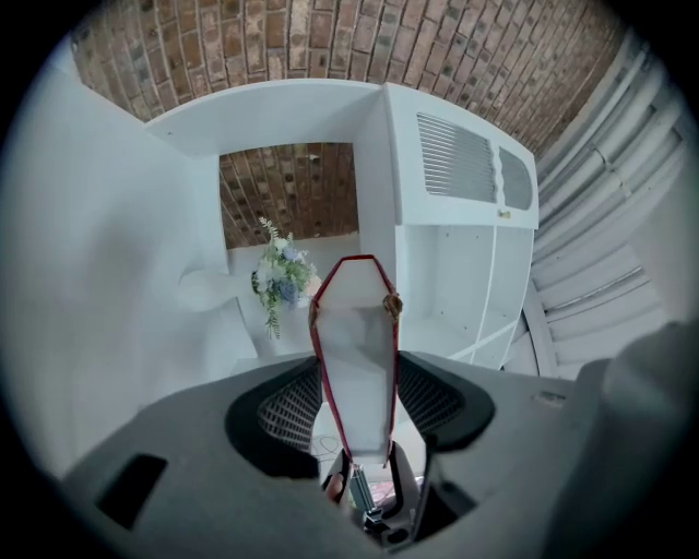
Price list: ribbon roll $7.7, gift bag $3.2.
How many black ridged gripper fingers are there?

Two fingers

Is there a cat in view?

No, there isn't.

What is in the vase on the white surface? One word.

Flowers

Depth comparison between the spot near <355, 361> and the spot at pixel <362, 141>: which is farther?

The spot at pixel <362, 141>.

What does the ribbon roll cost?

$7.7

